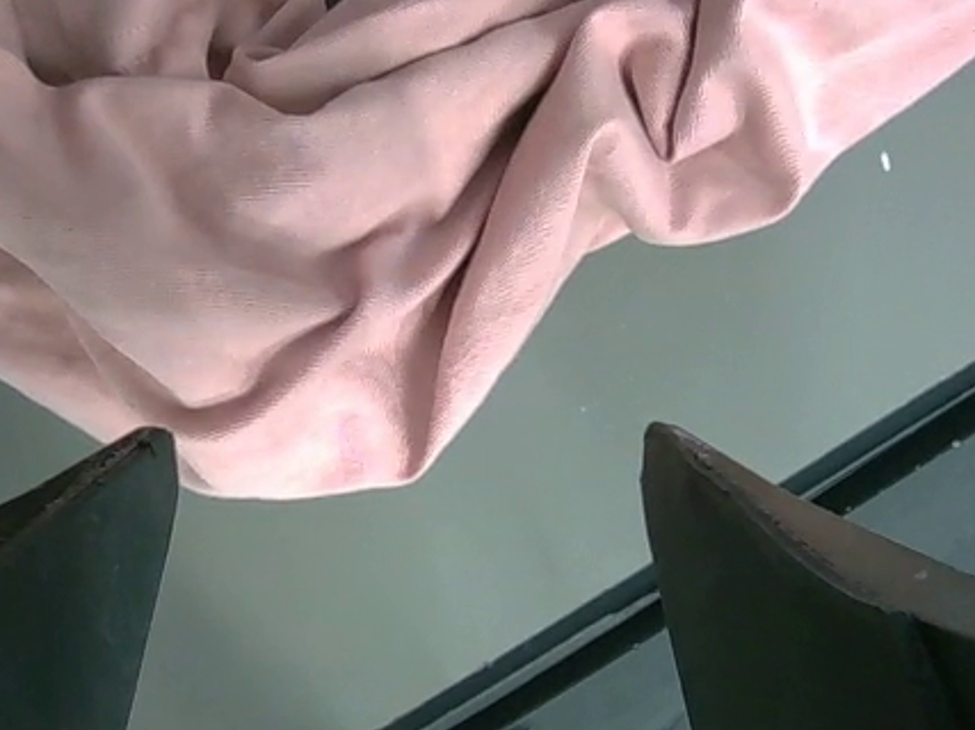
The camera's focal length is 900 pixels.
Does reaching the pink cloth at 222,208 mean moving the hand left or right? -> left
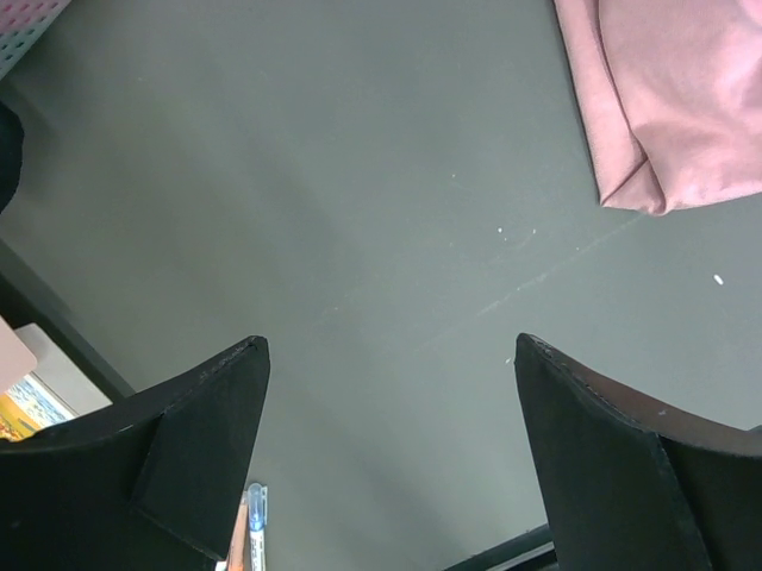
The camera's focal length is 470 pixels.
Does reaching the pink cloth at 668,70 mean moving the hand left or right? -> right
